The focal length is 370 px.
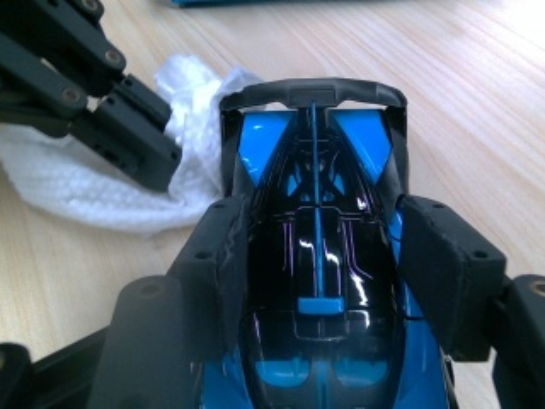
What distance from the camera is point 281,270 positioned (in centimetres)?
8.9

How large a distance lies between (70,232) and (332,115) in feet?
0.376

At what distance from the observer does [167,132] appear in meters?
0.132

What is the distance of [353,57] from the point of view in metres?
0.202

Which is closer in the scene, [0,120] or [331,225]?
[331,225]

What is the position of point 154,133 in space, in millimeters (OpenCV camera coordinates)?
(-42, -25, 133)

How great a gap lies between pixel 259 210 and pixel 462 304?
0.176 ft

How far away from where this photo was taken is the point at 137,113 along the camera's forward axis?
0.133 meters

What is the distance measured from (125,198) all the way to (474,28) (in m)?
0.211

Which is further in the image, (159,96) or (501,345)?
(159,96)

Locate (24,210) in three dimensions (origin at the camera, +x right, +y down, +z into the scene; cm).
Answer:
(-10.5, 0.3, 16.3)

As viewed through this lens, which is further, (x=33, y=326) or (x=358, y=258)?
(x=33, y=326)

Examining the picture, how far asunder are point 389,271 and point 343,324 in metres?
0.017

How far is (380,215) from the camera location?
0.314ft

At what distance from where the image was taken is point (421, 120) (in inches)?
6.80

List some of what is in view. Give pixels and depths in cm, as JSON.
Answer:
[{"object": "toy car", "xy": [321, 282], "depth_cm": 8.5}]

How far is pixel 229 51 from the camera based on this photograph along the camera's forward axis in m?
0.213

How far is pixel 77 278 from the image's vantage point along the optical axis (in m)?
0.143
